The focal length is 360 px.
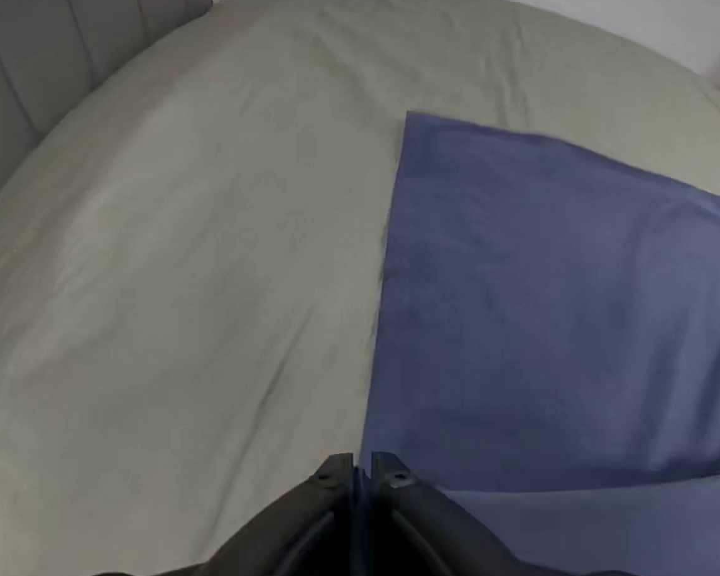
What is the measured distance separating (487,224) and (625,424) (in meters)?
0.141

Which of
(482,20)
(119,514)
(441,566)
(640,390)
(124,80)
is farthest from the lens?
(482,20)

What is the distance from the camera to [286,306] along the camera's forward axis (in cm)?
18.0

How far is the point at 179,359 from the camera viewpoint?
163mm

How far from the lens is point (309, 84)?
315 mm

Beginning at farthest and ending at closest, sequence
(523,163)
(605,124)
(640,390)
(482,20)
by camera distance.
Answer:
(482,20)
(605,124)
(523,163)
(640,390)

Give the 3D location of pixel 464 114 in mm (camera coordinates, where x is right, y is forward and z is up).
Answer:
(91, 283, 154)

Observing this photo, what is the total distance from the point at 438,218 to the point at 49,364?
256 mm

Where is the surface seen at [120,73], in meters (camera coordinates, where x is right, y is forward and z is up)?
(-0.374, 0.416, 0.344)

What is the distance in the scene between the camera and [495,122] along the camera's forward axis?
0.278m

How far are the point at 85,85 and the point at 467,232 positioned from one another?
0.581 meters

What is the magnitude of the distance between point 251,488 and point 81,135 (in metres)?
0.418

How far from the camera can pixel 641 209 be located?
22.6cm

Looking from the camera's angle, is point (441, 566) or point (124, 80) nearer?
point (441, 566)

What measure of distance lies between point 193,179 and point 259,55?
0.808ft

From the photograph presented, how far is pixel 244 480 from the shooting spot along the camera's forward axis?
0.438 ft

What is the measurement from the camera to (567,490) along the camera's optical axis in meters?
0.127

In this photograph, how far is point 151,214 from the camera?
221 millimetres

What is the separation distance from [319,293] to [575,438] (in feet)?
0.484

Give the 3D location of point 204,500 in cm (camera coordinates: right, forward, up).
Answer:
(-6.8, 12.7, -9.1)

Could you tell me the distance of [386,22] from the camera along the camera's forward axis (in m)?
0.441

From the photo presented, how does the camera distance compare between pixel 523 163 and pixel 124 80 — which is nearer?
pixel 523 163

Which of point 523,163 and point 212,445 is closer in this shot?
point 212,445
